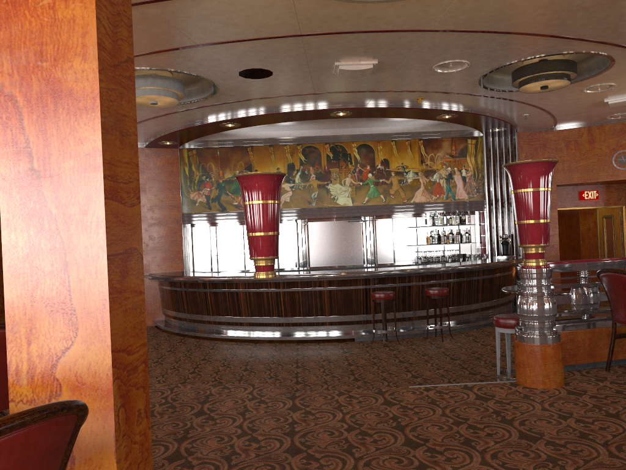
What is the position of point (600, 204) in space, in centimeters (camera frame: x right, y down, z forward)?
(609, -81, 1148)

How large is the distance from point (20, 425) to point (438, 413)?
2.85m

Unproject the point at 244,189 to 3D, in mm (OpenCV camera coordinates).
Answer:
(-495, -382, 3899)

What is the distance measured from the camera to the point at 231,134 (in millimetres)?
11055

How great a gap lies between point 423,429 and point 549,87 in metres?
5.74

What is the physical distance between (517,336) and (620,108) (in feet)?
24.2

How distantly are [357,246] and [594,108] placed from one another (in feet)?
16.5

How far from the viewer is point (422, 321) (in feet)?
28.0

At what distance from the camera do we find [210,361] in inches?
283

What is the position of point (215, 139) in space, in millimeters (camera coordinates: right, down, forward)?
(-1986, -2102, 11042)

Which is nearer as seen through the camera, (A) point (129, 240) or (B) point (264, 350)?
(A) point (129, 240)

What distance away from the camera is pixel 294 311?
8343mm

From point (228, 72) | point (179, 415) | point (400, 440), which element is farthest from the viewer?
point (228, 72)

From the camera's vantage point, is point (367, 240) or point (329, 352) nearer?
point (329, 352)

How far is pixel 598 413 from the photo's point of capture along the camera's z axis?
3.28m

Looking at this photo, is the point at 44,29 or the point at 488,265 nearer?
the point at 44,29

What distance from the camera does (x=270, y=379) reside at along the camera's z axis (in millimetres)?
6097

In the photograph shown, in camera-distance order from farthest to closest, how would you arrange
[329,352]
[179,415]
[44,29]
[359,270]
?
[359,270] → [329,352] → [179,415] → [44,29]

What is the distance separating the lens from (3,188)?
1.67 meters

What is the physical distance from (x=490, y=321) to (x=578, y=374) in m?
4.86

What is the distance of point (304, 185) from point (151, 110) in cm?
384

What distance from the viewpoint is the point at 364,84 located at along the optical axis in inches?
288

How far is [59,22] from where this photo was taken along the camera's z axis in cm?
165
